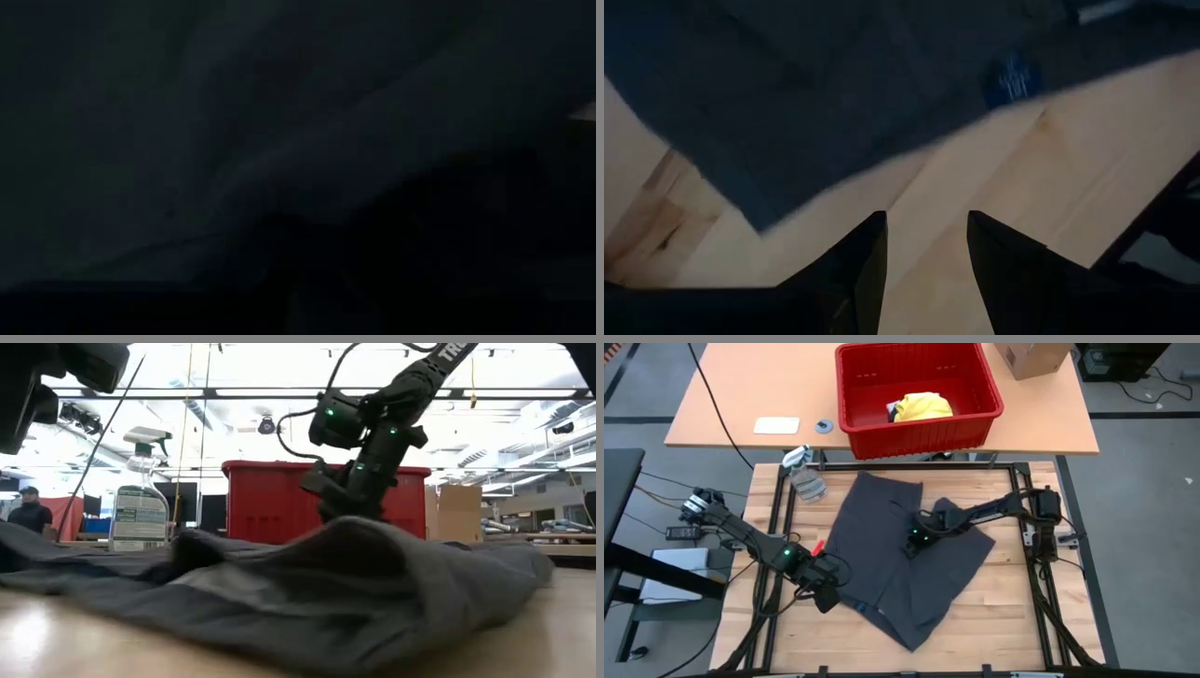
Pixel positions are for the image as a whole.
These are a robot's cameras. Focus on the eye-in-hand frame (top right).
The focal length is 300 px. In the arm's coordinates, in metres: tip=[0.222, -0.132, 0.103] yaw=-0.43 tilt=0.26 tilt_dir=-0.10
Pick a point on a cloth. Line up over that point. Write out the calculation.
Cloth: pixel (838, 84)
Going straight down, the gripper lands at: (884, 161)
Gap right in the image ≈ -0.028 m
Gap up in the image ≈ 0.049 m
Image right, in the arm's axes = (cos(yaw), sin(yaw)) = (cos(-0.43), sin(-0.43)) = (0.909, -0.417)
Image up, in the arm's axes = (-sin(yaw), cos(yaw)) = (0.417, 0.909)
Move = gap right * image right + gap up * image up = -0.028 * (0.909, -0.417) + 0.049 * (0.417, 0.909) = (-0.005, 0.056) m
New position = tip + move = (0.222, -0.132) + (-0.005, 0.056) = (0.217, -0.076) m
Length of the move = sqrt((-0.005)^2 + 0.056^2) = 0.056 m
Lined up before moving (within 0.02 m)? 0.056 >= 0.02, so no
